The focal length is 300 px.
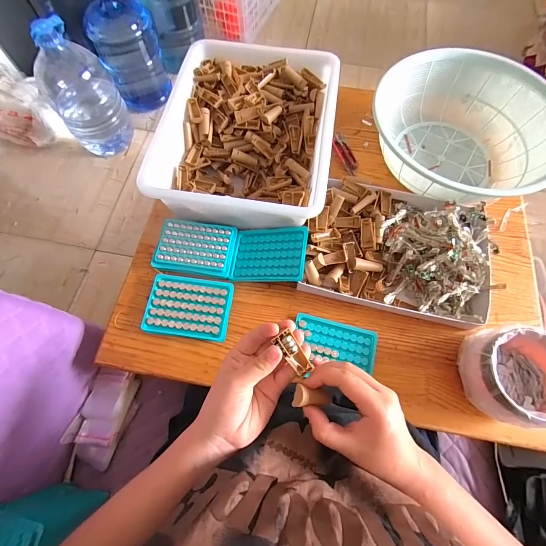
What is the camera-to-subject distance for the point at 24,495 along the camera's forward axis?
437 millimetres

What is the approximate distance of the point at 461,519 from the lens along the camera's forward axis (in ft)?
0.88

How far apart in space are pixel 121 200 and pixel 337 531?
1.29 metres

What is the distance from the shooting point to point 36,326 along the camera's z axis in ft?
1.39

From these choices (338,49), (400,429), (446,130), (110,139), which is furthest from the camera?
(338,49)

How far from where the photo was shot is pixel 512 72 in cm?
57.2

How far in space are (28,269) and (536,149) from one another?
1.50 metres

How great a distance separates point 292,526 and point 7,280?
133.4cm

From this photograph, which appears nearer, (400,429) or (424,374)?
(400,429)

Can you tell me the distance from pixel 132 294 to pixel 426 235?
50.3cm

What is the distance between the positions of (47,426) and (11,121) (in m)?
1.35

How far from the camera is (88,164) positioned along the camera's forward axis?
1.27 m

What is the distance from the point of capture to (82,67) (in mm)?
1040

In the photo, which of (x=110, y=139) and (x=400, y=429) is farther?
(x=110, y=139)

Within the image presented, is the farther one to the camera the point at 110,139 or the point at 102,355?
the point at 110,139

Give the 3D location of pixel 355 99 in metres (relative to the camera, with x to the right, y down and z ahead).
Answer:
(0.185, -0.388, 0.680)

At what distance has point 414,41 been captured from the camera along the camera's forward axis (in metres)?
1.55

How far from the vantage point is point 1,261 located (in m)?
1.13

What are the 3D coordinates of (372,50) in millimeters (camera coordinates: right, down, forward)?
(491, -1101, 1499)

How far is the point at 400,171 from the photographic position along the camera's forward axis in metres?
0.54

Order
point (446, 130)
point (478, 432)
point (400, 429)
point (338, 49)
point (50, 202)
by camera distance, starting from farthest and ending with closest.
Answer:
1. point (338, 49)
2. point (50, 202)
3. point (446, 130)
4. point (478, 432)
5. point (400, 429)

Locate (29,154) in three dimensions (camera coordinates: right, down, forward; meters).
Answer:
(-1.040, -0.507, 1.296)

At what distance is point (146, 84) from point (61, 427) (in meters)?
1.38
